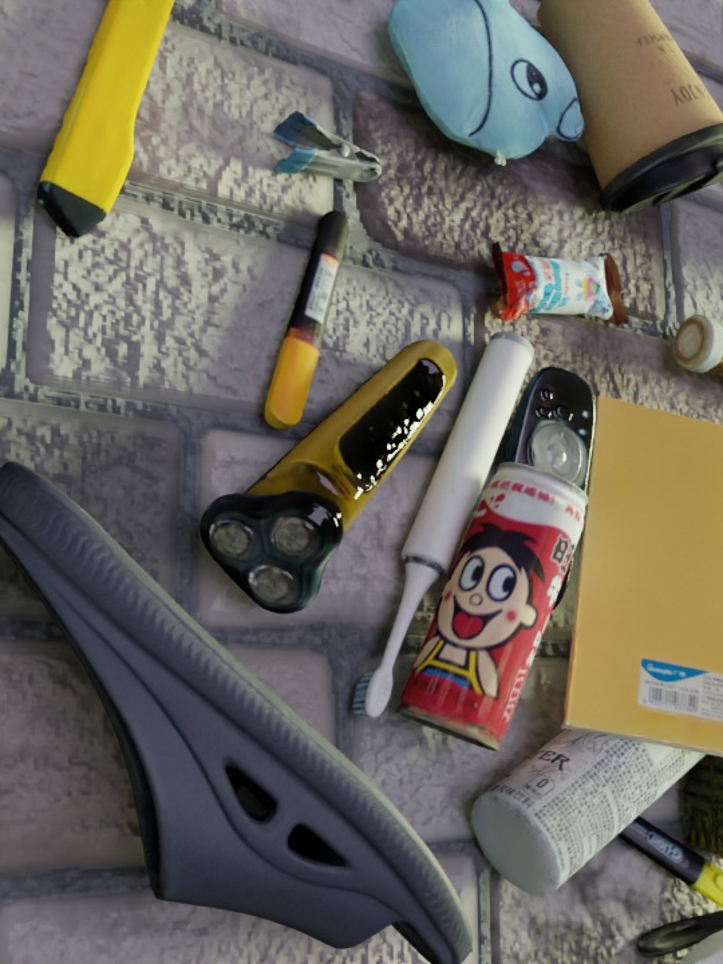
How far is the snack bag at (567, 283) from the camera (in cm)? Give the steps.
Edges: (497, 282), (621, 286)
Actual size across the view ≈ 7.1 cm
Size in the image = sqrt((621 - 497)^2 + (286 - 282)^2) = 124 px
Focal length ≈ 1230 px
Distance = focal length * actual size / size in the image = 1230 * 7.1 / 124 = 70.4 cm
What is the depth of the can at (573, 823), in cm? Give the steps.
Edges: (518, 888), (677, 747)
Actual size across the view ≈ 11.0 cm
Size in the image = sqrt((677 - 518)^2 + (888 - 747)^2) = 213 px
Distance = focal length * actual size / size in the image = 1230 * 11.0 / 213 = 63.5 cm
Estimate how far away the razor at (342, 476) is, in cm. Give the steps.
Edges: (425, 340), (252, 602)
Actual size across the view ≈ 14.8 cm
Size in the image = sqrt((425 - 252)^2 + (602 - 340)^2) = 314 px
Distance = focal length * actual size / size in the image = 1230 * 14.8 / 314 = 58.0 cm
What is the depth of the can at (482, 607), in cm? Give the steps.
Edges: (549, 474), (445, 732)
Actual size across the view ≈ 13.6 cm
Size in the image = sqrt((549 - 445)^2 + (732 - 474)^2) = 278 px
Distance = focal length * actual size / size in the image = 1230 * 13.6 / 278 = 60.2 cm
